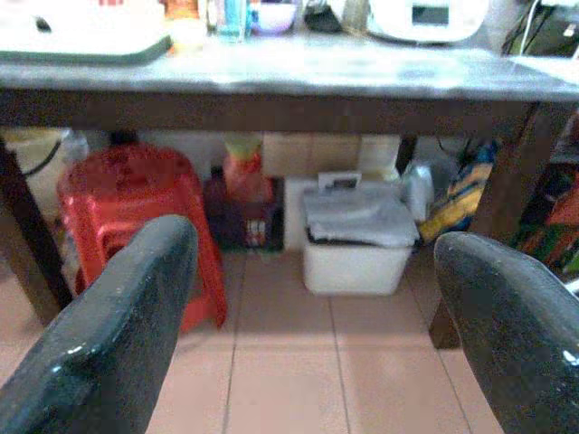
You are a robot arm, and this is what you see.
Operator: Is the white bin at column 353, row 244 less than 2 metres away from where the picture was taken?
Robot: Yes.
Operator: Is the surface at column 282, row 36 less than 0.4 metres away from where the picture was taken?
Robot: No.
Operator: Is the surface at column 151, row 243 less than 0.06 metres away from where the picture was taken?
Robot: No.
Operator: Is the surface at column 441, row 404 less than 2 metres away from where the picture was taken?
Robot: Yes.
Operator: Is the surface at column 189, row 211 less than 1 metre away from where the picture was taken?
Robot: Yes.
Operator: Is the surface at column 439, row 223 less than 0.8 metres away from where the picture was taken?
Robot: No.
